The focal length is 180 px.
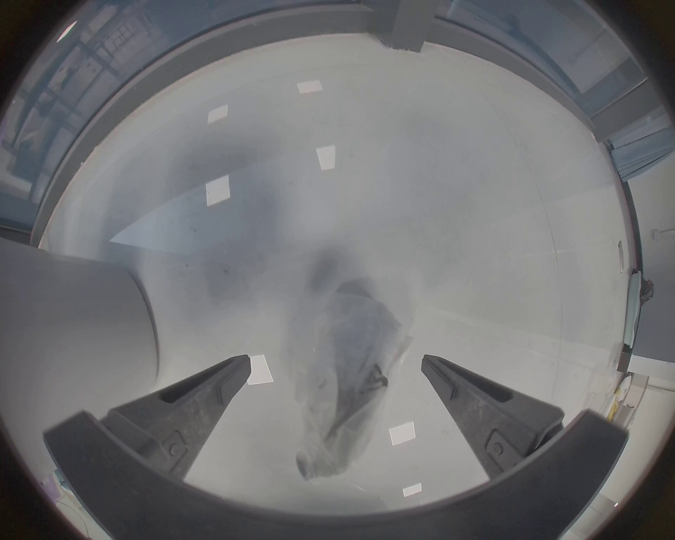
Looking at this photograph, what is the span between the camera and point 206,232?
6.05 inches

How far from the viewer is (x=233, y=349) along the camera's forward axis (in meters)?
0.148

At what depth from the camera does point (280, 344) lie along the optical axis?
5.88 inches

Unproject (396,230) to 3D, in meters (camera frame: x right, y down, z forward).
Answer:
(0.054, -0.036, 0.159)

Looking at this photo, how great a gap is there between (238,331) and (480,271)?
0.795 ft

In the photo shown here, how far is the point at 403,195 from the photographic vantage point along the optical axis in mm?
162

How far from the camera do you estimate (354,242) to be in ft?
0.515

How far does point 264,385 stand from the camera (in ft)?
0.479

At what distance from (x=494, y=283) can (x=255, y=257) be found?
24.1 cm

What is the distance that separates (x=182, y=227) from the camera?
153 mm

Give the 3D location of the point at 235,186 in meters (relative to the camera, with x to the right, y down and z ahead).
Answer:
(-0.100, -0.083, 0.158)

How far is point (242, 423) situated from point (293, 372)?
0.298 ft

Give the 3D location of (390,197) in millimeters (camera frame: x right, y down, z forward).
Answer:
(50, -69, 161)

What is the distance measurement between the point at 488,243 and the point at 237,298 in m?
0.257

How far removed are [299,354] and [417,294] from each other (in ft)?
0.385

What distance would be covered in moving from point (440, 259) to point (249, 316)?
7.16 inches

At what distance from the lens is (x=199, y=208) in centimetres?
15.5

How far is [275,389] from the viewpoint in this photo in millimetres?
146
